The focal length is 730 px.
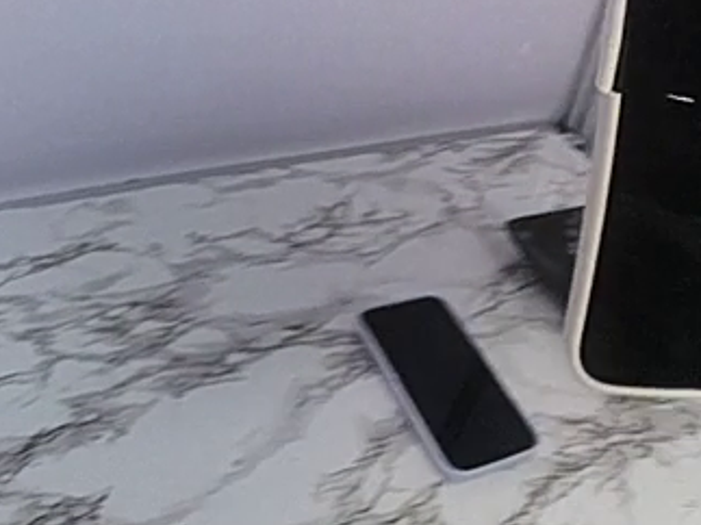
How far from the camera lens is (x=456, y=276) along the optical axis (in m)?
0.591

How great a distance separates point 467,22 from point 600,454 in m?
0.452

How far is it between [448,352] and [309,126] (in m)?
0.298

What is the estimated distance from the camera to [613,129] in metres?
0.182

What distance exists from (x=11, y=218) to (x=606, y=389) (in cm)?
48.9

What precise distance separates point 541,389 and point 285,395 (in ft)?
0.604

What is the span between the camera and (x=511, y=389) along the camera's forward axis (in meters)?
0.506

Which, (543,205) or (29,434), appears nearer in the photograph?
(29,434)

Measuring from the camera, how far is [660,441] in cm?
48.8

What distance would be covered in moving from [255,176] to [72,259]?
0.190m

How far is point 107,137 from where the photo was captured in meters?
0.597

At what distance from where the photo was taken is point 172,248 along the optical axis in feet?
1.816

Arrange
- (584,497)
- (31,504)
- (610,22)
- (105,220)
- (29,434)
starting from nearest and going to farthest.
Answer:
(610,22) → (31,504) → (29,434) → (584,497) → (105,220)

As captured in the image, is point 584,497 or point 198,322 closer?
point 584,497

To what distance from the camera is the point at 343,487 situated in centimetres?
42.1

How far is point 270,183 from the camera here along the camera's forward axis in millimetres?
644

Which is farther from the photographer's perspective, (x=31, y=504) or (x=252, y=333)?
(x=252, y=333)

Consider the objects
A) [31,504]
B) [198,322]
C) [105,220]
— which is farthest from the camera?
[105,220]

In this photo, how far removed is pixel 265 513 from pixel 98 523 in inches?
3.69

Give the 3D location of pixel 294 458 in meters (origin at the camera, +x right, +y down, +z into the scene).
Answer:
(-0.033, 0.118, 0.429)

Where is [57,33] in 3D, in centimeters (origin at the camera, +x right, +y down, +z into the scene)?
(-22.6, -17.7, 51.7)

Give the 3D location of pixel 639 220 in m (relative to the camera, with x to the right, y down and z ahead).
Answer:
(0.079, -0.011, 0.189)

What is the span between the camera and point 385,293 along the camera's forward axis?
0.561m
